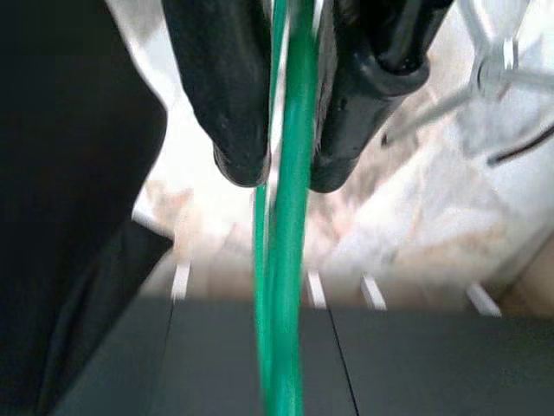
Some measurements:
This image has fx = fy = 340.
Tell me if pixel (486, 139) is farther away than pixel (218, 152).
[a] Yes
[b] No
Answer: a
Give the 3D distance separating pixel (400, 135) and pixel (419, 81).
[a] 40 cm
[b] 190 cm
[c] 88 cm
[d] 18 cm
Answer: c
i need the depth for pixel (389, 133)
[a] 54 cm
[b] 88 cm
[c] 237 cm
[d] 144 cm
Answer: b
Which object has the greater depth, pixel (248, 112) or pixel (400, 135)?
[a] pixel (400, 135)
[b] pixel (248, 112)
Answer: a
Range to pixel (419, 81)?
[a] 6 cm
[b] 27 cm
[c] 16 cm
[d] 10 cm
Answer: a
